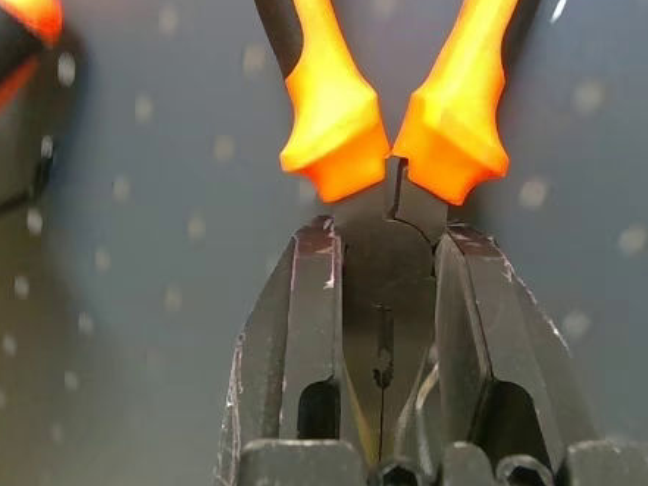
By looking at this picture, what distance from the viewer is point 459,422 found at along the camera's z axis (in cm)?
9.4

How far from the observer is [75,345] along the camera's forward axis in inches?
7.60

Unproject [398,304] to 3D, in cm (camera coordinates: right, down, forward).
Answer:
(1.5, 1.2, 11.8)

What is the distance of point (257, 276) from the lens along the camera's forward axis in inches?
6.43

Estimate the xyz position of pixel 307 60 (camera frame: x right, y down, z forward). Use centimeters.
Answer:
(-0.3, -3.3, 10.2)

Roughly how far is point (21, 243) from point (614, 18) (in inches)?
6.93

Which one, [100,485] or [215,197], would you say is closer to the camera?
[215,197]

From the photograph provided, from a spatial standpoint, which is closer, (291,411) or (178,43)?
(291,411)

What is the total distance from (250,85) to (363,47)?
0.100ft

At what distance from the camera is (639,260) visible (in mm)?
132

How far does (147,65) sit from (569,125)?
0.106m

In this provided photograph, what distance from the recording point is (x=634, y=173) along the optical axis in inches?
4.96

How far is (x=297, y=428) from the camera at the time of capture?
0.245ft

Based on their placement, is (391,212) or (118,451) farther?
(118,451)

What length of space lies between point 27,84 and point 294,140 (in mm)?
99

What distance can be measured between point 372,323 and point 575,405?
0.155 feet

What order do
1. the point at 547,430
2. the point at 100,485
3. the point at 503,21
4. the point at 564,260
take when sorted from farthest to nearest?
the point at 100,485 > the point at 564,260 > the point at 503,21 > the point at 547,430

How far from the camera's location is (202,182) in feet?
0.519

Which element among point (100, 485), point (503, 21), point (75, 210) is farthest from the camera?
point (100, 485)

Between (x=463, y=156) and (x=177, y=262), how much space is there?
0.096 metres

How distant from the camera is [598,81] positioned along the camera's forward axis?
12.2 cm

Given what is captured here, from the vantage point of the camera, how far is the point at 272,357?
86mm

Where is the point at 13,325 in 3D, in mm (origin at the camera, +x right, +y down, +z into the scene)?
(-104, 27, 198)
